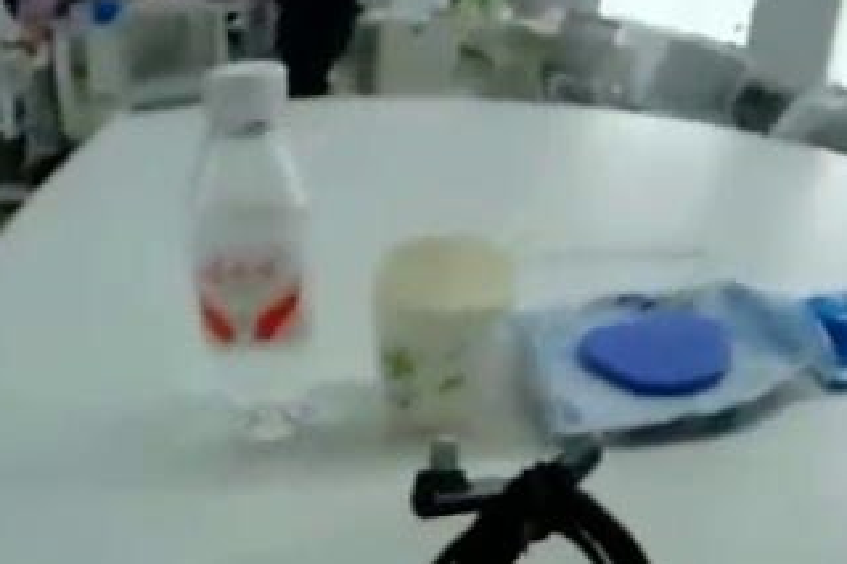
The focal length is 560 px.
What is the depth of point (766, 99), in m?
2.099
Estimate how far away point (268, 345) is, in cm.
23.2
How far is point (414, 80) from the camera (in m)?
2.772
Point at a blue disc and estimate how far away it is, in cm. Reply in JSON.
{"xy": [665, 353], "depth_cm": 34.1}
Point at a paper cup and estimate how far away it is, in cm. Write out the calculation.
Pixel: (443, 287)
Endpoints: (377, 333), (498, 333)
Apparent size = 498 - 377 = 121 px
Physical size ~ 5.6 cm
Depth = focal length * physical size / apparent size = 560 * 5.6 / 121 = 25.9 cm
